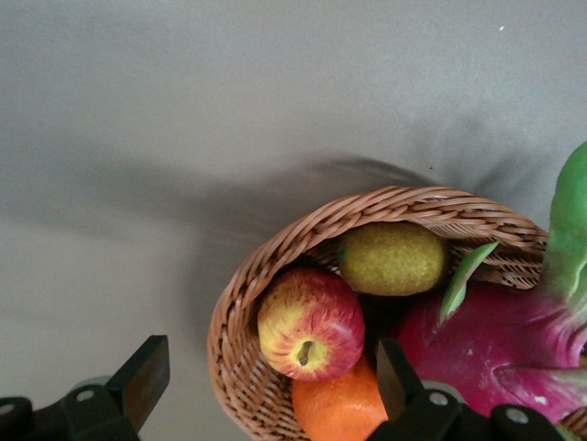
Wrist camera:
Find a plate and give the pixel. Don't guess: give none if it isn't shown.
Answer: none
Where along the depth axis is the small yellow-green fruit, counting from the camera in metres? Don't guess: give none if it isn't shown.
Answer: 0.202
What's the distance to pixel (332,54) from the camera position in metres?
Answer: 0.219
How far into the scene is pixel (36,131), counting from the camera in metres?
Answer: 0.229
